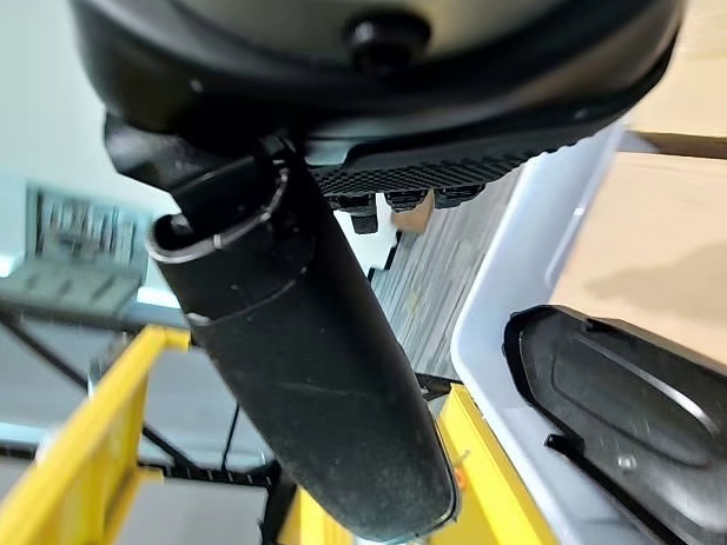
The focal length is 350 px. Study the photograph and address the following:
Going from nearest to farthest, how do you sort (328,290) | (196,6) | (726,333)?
(196,6), (328,290), (726,333)

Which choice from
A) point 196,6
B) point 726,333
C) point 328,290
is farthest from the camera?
point 726,333

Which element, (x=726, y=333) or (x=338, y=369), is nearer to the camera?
(x=338, y=369)

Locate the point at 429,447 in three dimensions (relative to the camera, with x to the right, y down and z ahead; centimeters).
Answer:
(1.6, 4.2, 8.5)

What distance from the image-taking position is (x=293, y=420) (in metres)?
0.074

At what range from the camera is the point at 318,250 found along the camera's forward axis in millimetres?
63

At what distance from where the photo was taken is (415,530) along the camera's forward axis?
89mm

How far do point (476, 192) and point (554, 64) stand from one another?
0.051 metres

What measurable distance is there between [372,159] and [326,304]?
0.092ft

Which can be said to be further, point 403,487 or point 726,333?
point 726,333

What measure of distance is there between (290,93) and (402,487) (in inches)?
3.36

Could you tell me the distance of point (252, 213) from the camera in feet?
0.192

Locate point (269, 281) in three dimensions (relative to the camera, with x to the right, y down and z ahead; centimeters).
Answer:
(-1.6, 0.2, 6.2)

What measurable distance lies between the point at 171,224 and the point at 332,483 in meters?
0.066

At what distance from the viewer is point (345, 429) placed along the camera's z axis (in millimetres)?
76

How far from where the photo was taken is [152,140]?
56 mm

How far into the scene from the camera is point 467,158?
0.069 m

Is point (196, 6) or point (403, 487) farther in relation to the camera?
point (403, 487)

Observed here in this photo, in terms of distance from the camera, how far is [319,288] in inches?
2.55

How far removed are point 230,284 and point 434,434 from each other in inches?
2.42

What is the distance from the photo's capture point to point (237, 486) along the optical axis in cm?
77.0

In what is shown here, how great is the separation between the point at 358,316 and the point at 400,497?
48mm

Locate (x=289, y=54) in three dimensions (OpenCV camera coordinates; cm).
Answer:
(-1.0, -2.9, 4.9)
